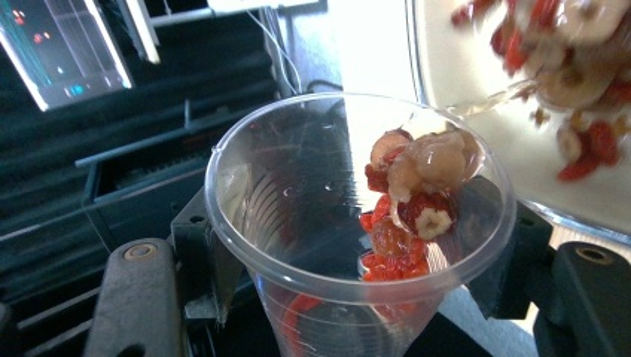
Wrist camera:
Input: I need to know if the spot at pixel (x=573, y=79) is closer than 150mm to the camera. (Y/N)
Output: Y
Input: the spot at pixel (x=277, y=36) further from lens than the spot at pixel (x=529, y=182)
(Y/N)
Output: Y
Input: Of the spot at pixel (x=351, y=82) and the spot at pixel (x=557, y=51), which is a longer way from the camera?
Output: spot at pixel (x=351, y=82)
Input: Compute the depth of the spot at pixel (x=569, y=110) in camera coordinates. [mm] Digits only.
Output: 117
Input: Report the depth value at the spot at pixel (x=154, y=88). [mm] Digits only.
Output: 1836
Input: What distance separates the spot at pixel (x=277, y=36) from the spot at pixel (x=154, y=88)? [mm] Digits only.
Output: 782
